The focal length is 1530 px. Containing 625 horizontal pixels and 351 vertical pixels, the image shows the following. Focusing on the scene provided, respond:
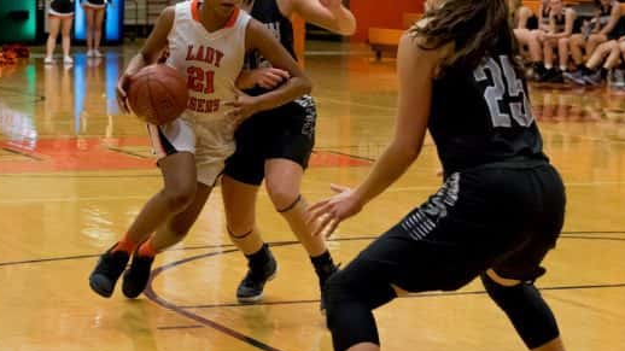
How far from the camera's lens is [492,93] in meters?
4.46

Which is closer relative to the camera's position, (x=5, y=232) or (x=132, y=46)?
(x=5, y=232)

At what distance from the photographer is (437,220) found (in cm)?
440

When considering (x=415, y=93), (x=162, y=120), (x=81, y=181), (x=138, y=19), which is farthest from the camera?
(x=138, y=19)

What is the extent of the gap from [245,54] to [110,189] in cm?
419

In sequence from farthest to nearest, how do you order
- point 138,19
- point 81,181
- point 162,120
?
point 138,19 → point 81,181 → point 162,120

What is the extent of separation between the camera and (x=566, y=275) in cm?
756

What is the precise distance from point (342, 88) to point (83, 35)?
12.2 m

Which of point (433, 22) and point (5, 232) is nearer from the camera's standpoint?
point (433, 22)

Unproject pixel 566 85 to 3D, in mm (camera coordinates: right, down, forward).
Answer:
(3572, -1273, 21414)

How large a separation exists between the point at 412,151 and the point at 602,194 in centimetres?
635

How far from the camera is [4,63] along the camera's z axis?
24.5m

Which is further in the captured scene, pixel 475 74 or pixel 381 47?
pixel 381 47

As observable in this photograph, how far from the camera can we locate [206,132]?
6499 mm

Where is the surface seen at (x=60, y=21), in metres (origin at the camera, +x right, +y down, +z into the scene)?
(-4.16, -2.55, 25.45)

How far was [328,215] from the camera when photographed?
447 cm

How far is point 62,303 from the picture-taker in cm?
683

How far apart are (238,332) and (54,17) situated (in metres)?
19.2

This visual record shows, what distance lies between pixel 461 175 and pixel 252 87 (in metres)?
2.20

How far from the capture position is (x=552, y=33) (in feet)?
72.3

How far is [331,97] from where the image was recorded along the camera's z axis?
1908 cm

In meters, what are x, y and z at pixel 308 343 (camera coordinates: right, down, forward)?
(-0.02, 0.67, 6.15)

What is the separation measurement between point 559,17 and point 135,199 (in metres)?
13.1
